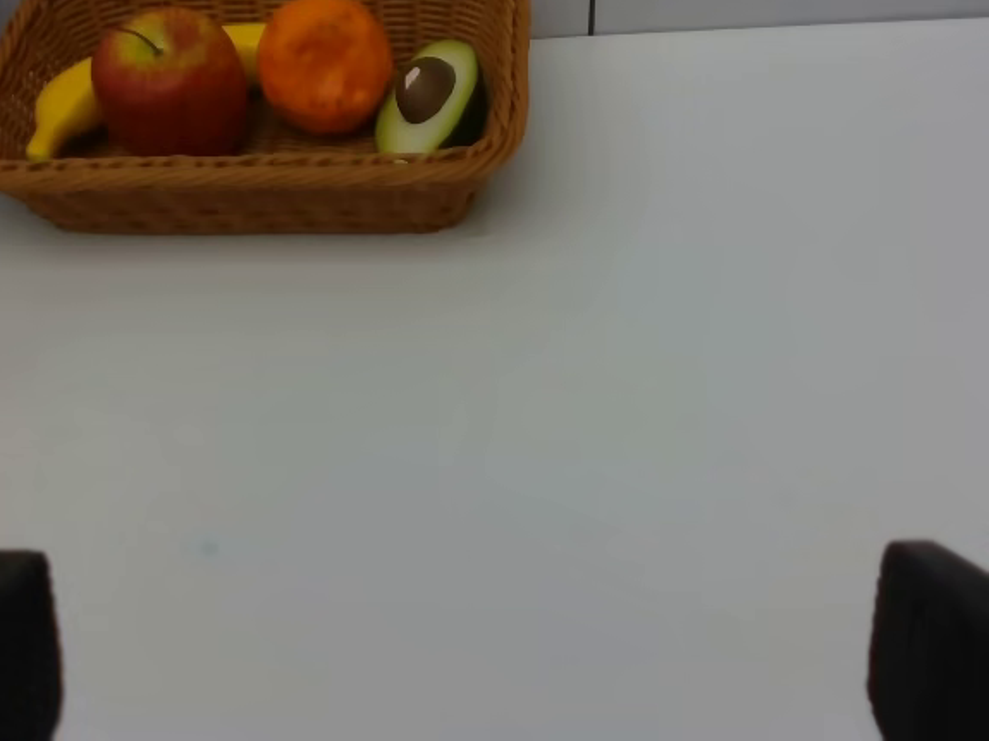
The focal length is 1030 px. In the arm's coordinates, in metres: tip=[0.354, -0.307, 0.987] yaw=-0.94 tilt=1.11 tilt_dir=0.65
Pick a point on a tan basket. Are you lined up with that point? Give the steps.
Tan basket: at (234, 200)
Going straight down, the gripper lands: below the picture
Offset right in the picture ≈ -0.114 m
Offset up in the picture ≈ 0.339 m
Picture right, in the arm's axes = (cos(yaw), sin(yaw)) = (cos(-0.94), sin(-0.94)) = (0.590, -0.808)
Picture up, in the arm's axes = (-sin(yaw), cos(yaw)) = (0.808, 0.590)
Move = offset right × picture right + offset up × picture up = -0.114 × (0.590, -0.808) + 0.339 × (0.808, 0.590) = (0.207, 0.292) m
New position = tip + move = (0.354, -0.307) + (0.207, 0.292) = (0.561, -0.015) m
Distance to move = √(0.207² + 0.292²) = 0.358 m
Lined up (within 0.02 m)? 0.358 ≥ 0.02, so no
